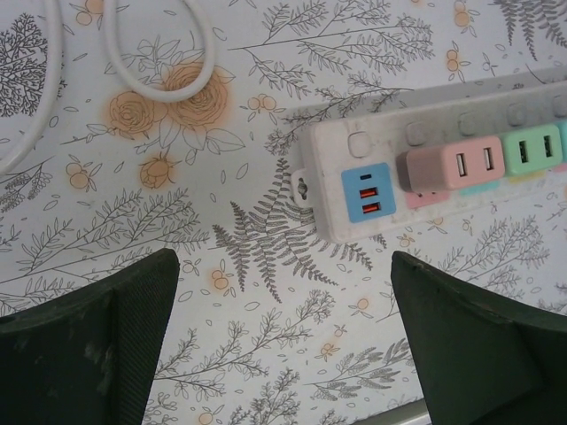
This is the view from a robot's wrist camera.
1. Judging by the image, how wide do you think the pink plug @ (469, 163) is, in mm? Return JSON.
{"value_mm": 25}
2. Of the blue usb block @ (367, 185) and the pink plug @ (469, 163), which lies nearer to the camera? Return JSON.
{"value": "pink plug"}
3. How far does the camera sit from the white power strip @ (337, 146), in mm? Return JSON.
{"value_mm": 217}
